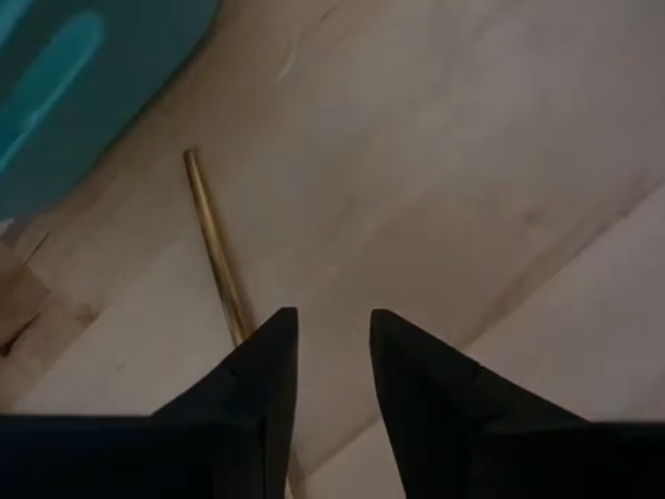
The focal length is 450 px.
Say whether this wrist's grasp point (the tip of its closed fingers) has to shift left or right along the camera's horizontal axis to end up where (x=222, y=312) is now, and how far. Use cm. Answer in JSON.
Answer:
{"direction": "left", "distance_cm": 3.8}

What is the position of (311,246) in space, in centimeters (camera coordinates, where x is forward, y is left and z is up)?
(14.4, 0.7, 0.1)

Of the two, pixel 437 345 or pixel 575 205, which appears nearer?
pixel 437 345

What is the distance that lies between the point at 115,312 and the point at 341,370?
0.080 metres

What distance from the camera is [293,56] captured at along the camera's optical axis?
13.6 cm

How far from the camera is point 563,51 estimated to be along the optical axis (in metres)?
0.134

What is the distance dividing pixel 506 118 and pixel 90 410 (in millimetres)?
170

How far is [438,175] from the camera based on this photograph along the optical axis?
0.458 ft

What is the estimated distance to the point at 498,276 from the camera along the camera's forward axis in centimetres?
14.3

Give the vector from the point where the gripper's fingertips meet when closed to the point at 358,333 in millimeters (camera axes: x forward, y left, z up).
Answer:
(37, -7, -7)

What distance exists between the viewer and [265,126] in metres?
0.139

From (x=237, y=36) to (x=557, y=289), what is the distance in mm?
125

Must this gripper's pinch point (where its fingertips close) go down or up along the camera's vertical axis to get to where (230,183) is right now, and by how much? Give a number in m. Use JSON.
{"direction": "up", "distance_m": 0.041}

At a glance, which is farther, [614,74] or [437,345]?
[614,74]

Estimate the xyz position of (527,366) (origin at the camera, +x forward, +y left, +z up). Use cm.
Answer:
(14.6, -6.1, -3.7)

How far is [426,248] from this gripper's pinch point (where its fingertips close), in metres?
0.047

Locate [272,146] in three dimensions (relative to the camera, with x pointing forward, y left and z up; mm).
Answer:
(140, 19, 32)

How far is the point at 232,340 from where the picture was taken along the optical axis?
14.8 centimetres

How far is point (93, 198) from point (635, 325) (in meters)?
0.177

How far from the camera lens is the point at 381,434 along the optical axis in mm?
151

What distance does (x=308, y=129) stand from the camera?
0.456 feet

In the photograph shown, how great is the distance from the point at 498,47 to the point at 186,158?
99mm

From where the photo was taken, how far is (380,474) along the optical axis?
15.3cm

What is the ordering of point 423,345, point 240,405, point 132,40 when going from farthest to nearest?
1. point 132,40
2. point 423,345
3. point 240,405

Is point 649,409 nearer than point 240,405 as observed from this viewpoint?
No

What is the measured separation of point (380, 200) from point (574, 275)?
2.49 inches

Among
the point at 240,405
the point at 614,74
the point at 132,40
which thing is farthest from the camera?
the point at 614,74
